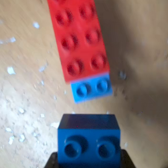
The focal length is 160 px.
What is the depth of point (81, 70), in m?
0.107
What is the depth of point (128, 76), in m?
0.160
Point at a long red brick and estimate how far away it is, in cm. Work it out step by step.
Pixel: (78, 29)
Endpoints: (54, 34), (99, 24)
Span in pixels = √((99 - 54)² + (34 - 24)²) = 46 px
Real span ≈ 3.1 cm
Distance from the camera = focal length · real span / span in pixels = 160 · 3.1 / 46 = 10.8 cm
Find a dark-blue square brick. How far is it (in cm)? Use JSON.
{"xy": [89, 145], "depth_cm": 8.2}
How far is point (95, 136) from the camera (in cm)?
8.1
